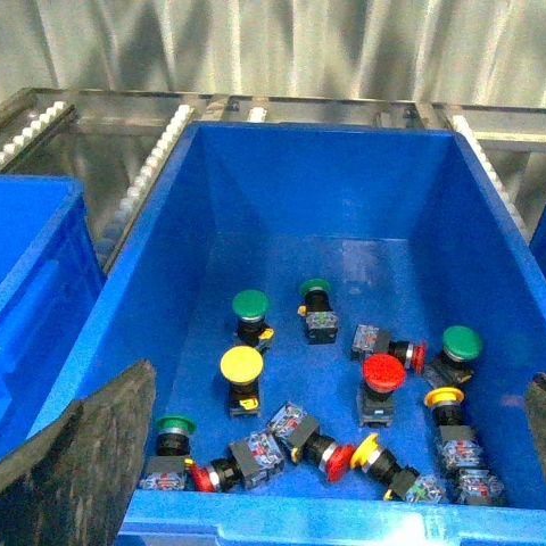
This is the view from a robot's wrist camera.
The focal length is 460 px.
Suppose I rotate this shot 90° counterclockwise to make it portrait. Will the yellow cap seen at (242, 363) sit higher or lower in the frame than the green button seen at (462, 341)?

lower

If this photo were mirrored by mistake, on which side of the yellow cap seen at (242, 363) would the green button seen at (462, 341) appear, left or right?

left

